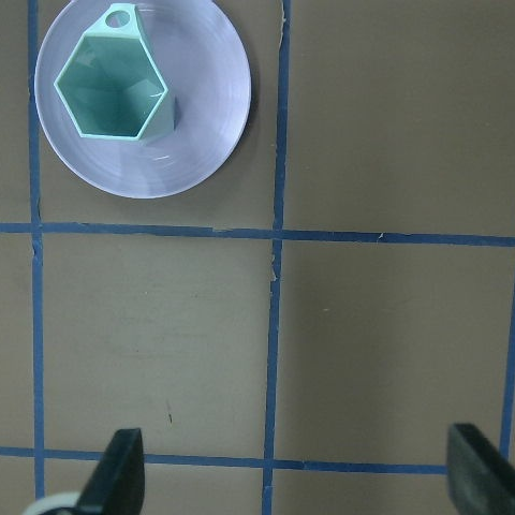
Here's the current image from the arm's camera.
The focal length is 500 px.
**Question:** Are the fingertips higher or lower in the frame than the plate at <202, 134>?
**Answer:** lower

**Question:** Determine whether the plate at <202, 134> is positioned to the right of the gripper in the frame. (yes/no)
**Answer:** no

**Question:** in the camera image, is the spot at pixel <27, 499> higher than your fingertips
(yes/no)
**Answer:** no

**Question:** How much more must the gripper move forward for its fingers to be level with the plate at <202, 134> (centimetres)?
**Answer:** 34.0 centimetres

